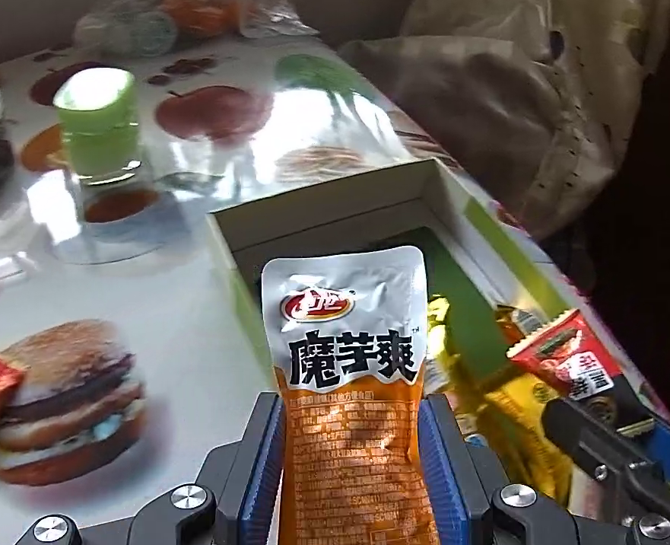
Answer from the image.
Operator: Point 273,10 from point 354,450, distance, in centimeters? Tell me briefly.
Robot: Straight-line distance, point 273,10 to point 354,450: 41.2 centimeters.
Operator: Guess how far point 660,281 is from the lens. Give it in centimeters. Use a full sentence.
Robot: Looking through the camera, point 660,281 is about 76.8 centimeters away.
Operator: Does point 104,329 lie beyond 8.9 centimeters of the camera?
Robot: Yes
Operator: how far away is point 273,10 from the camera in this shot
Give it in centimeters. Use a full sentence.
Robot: Point 273,10 has a depth from the camera of 39.5 centimeters.
